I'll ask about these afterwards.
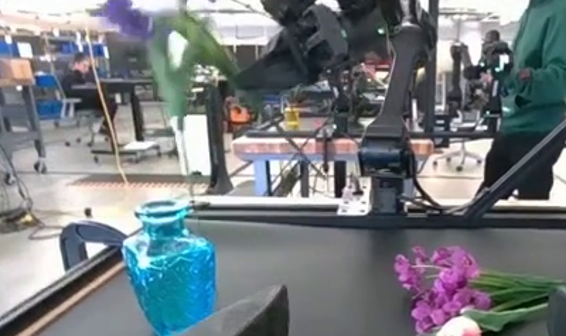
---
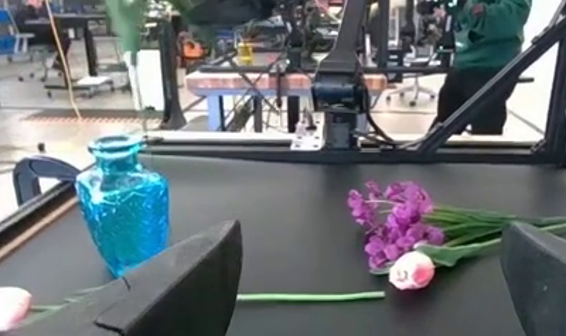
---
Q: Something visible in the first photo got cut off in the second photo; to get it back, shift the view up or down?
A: Up
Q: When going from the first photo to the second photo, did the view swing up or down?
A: Down
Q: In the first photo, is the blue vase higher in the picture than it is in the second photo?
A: No
